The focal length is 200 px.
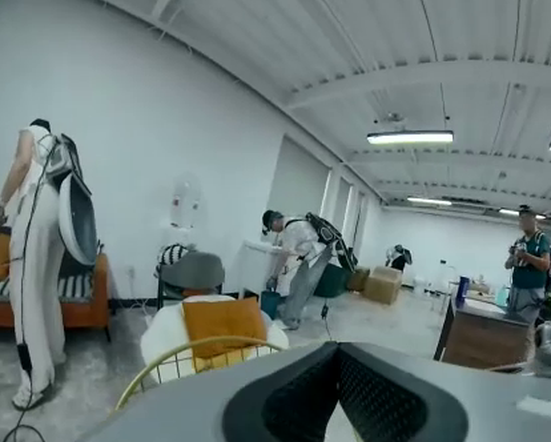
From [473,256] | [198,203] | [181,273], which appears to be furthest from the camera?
[473,256]

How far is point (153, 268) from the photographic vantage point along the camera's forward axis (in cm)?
201.6

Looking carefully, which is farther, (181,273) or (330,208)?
(330,208)

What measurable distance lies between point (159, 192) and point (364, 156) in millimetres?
3479

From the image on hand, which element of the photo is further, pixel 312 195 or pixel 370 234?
pixel 370 234

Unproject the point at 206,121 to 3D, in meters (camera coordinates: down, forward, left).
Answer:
(-1.120, 2.270, 0.810)

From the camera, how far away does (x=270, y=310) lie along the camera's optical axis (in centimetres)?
217.9

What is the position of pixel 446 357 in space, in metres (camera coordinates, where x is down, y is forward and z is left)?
(0.830, 0.755, -0.990)

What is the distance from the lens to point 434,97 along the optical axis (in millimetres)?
1712

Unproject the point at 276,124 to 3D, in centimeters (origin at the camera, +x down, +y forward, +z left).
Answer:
(-141.7, 291.6, 3.4)

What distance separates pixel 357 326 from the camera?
2.185 metres

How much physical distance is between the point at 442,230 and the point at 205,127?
541.2cm

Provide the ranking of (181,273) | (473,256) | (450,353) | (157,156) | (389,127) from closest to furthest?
(450,353)
(181,273)
(157,156)
(389,127)
(473,256)

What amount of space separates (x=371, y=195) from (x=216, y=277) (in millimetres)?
4554

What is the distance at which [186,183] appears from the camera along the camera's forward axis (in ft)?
6.832

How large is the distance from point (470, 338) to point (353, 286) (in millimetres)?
3334

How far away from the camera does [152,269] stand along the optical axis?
2008 mm

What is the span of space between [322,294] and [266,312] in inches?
59.52

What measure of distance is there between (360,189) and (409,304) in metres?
2.973

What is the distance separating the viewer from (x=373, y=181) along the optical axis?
4.736 m

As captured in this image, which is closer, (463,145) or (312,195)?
(463,145)

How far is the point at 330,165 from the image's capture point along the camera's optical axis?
3.929 metres

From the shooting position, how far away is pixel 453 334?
2.508ft
